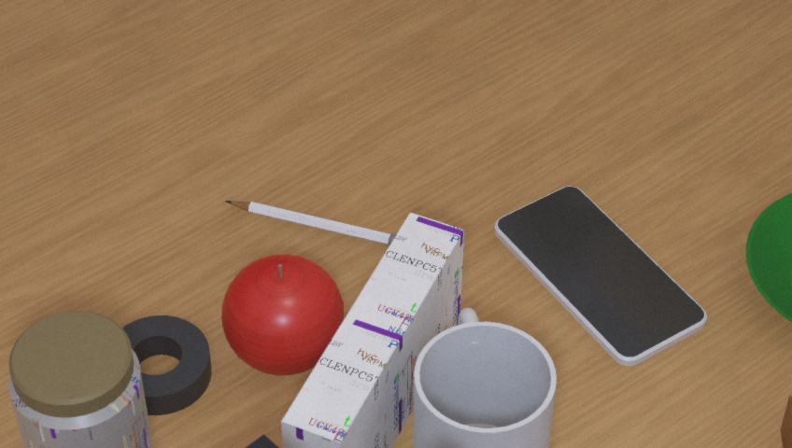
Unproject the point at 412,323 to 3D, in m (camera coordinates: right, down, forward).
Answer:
(0.010, 0.059, 1.035)

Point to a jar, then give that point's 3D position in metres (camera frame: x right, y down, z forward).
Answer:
(77,385), at (-0.172, 0.087, 0.945)

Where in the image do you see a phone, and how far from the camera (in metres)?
(601, 275), 1.168 metres

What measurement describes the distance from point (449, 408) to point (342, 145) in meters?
0.270

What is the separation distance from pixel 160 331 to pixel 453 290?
0.622 ft

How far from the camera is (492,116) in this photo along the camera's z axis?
4.228 feet

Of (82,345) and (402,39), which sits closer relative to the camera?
(82,345)

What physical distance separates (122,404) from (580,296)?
0.339 metres

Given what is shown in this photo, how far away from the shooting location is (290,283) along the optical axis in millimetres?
1078

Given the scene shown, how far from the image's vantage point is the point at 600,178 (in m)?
1.244

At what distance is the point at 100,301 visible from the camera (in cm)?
116.2

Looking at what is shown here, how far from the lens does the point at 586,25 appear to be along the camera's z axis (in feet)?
4.465

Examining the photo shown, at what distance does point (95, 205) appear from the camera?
1223 millimetres

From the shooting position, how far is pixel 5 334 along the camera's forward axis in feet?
3.746

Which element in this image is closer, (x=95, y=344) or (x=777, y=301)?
(x=95, y=344)

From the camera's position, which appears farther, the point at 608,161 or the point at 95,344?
the point at 608,161

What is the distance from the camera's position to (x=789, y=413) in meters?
1.061

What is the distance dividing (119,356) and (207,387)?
0.159m

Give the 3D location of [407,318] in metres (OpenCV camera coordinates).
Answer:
(0.007, 0.056, 1.031)
